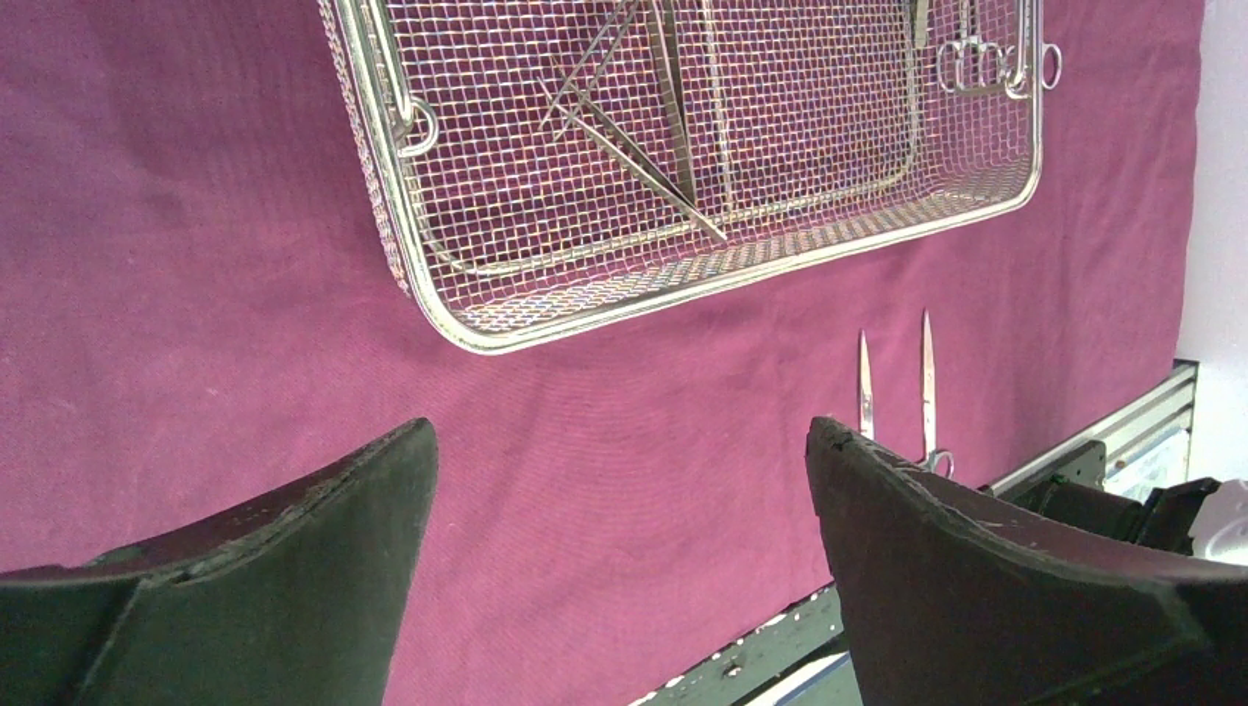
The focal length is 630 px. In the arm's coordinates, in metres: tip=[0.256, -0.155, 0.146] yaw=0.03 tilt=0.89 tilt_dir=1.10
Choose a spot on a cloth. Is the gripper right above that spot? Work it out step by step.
Cloth: at (218, 344)
Going straight down, the gripper lands at: (459, 361)
Gap right in the image ≈ -0.085 m
Gap up in the image ≈ 0.013 m
Image right, in the arm's axes = (cos(yaw), sin(yaw)) = (cos(0.03), sin(0.03)) = (1.000, 0.030)
Image up, in the arm's axes = (-sin(yaw), cos(yaw)) = (-0.030, 1.000)
Move = gap right * image right + gap up * image up = -0.085 * (1.000, 0.030) + 0.013 * (-0.030, 1.000) = (-0.085, 0.010) m
New position = tip + move = (0.256, -0.155) + (-0.085, 0.010) = (0.171, -0.145) m
Distance to move = sqrt((-0.085)^2 + 0.010^2) = 0.086 m
Lined up (within 0.02 m)? 0.086 >= 0.02, so no
